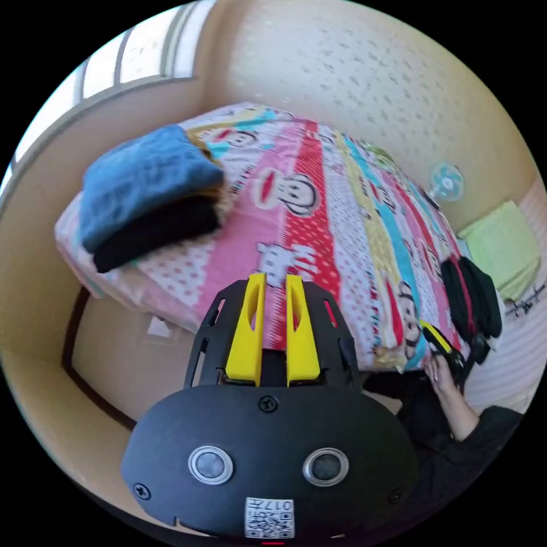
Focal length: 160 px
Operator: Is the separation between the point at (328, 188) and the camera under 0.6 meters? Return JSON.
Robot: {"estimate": true}
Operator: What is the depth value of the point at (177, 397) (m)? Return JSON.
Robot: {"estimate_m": 0.044}
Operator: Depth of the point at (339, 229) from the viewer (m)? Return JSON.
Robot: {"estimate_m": 0.362}
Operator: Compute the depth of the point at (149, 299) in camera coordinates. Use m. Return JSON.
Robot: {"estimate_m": 0.216}
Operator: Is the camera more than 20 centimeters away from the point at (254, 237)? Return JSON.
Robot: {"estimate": true}
